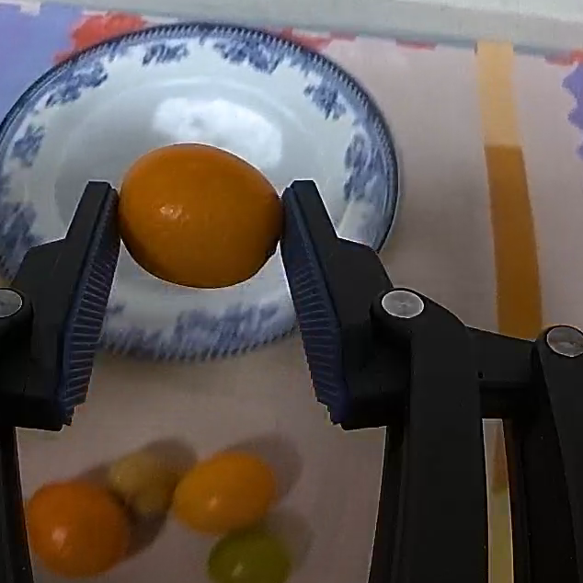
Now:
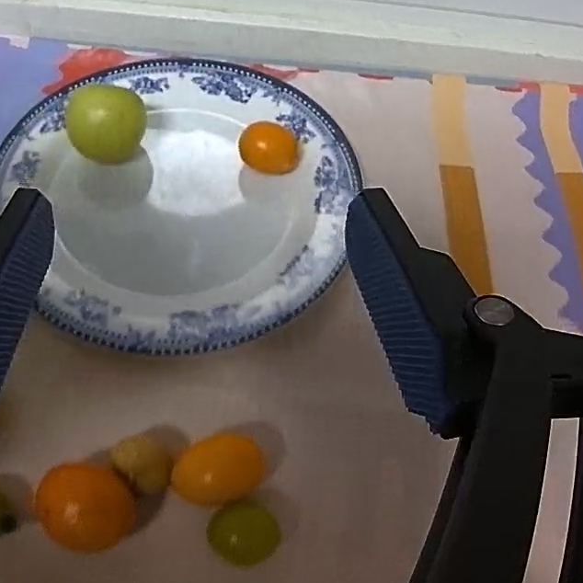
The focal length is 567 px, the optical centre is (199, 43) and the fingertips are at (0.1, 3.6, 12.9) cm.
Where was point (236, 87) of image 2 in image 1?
[261, 55]
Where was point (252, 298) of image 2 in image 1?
[269, 296]
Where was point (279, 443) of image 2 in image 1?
[293, 461]
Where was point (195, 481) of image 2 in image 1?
[198, 506]
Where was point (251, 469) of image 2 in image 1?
[260, 494]
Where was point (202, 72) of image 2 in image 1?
[224, 38]
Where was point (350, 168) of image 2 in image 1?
[384, 148]
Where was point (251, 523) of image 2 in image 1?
[258, 552]
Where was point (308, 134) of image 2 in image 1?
[339, 109]
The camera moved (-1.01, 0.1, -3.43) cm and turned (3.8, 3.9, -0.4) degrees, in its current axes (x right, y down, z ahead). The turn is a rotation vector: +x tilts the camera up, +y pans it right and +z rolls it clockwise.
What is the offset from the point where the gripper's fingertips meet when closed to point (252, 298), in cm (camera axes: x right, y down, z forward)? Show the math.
Match in image 1: (269, 296)
Lens distortion: noticeable, but triangulation still works here
With the camera's turn undone = (269, 296) rotated by (-3.8, -3.9, 0.4) degrees = (230, 341)
Shift in y = 341 - 298 = 43 px
Pixels from centre = 341 - 43 = 298 px
Depth = (focal length × move down - pixels from centre × move ahead) / shift = (567 × 0.1 - 298 × (-3.43)) / 43 = (56.7 - (-1022.14)) / 43 = 1078.84 / 43 = 25.1 cm
Right of the camera ≈ 2.5 cm
Down from the camera ≈ 12.2 cm
Offset = (right, down, depth) - fingertips = (2.5, 12.2, 25.1) - (0.1, 3.6, 12.9) = (2.4, 8.6, 12.2) cm
Between the fingers? no
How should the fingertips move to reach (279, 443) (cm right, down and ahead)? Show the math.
Match in image 1: (293, 461)
Lens distortion: too large to triangulate
Depth by eye ≈ 20.4 cm
Right of the camera ≈ 3.5 cm
Down from the camera ≈ 17.7 cm
Offset = (right, down, depth) - fingertips = (3.5, 17.7, 20.4) - (0.1, 3.6, 12.9) = (3.4, 14.1, 7.5) cm
Between the fingers? no
